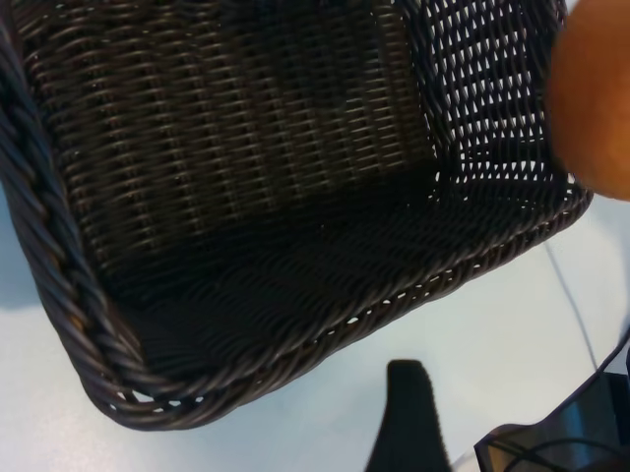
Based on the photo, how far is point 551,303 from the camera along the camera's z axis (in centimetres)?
43.6

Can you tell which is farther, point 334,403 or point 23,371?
point 334,403

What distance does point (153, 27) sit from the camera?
0.216 m

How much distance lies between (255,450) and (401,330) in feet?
0.378

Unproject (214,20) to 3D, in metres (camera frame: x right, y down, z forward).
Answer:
(-0.048, -0.092, 0.233)

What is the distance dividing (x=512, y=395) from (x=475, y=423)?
4.6 centimetres

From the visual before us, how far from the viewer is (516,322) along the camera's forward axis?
1.336 feet

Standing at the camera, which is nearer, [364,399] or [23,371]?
[23,371]

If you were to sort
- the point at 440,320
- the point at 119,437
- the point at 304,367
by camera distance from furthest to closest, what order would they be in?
1. the point at 440,320
2. the point at 119,437
3. the point at 304,367

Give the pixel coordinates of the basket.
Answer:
[90, 325]

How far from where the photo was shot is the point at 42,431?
215 millimetres

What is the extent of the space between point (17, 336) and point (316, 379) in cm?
15.4

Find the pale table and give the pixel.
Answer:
(492,325)

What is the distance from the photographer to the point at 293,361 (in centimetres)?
16.2

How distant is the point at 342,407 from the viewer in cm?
30.5

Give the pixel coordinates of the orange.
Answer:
[596, 98]

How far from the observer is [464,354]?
36.7cm

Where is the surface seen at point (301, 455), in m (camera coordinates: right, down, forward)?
(-0.011, 0.131, 0.291)

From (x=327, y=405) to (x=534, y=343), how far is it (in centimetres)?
21.2

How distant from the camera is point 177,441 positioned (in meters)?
0.247
